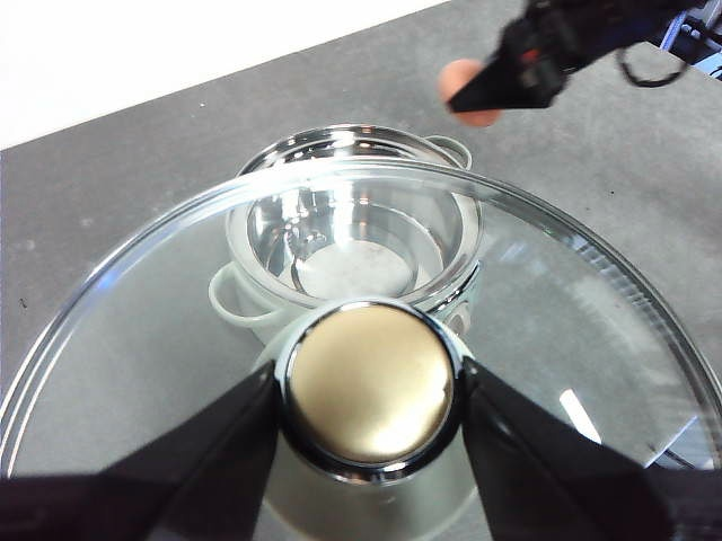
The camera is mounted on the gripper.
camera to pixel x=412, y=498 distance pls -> 120 millimetres.
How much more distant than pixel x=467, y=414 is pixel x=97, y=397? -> 380 millimetres.
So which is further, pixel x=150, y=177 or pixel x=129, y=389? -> Pixel x=150, y=177.
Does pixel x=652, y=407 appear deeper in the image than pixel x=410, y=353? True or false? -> True.
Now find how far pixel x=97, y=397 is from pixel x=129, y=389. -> 29 millimetres.
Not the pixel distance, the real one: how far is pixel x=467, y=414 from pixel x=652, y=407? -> 474 millimetres.
